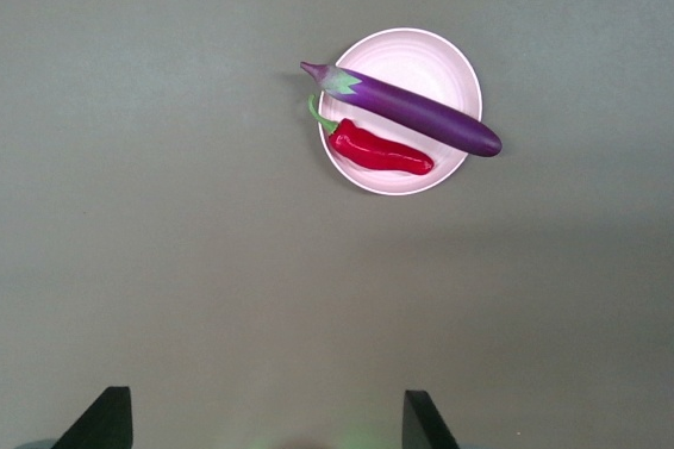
For the fingertips to be even with the purple eggplant, the arm must advance 0.38 metres.
Relative to my fingers, the red chili pepper is on my right.
Lining my fingers up with the purple eggplant takes a sideways move of 0.15 metres to the right.
Aligning the fingers with the purple eggplant, as seen in the wrist camera, takes a vertical move of 0.18 metres up.
Along the gripper's pointing direction, the red chili pepper lies ahead of the fingertips by 0.41 metres.
